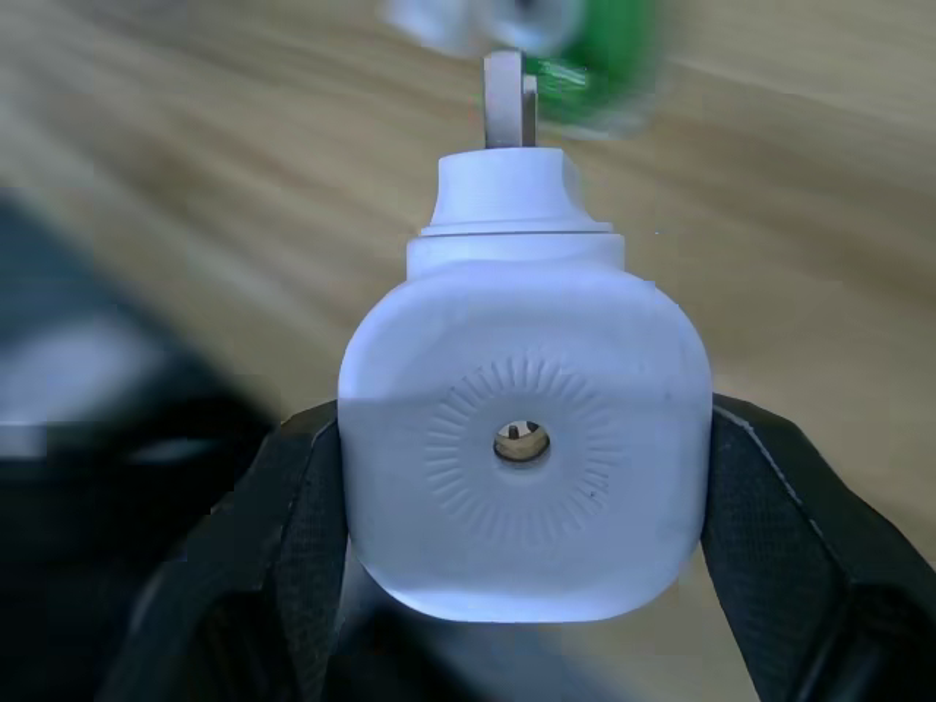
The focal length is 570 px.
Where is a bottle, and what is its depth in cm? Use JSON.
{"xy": [524, 388], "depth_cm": 8.3}
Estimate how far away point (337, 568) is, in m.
0.09
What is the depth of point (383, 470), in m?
0.09
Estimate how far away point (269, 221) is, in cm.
29.2
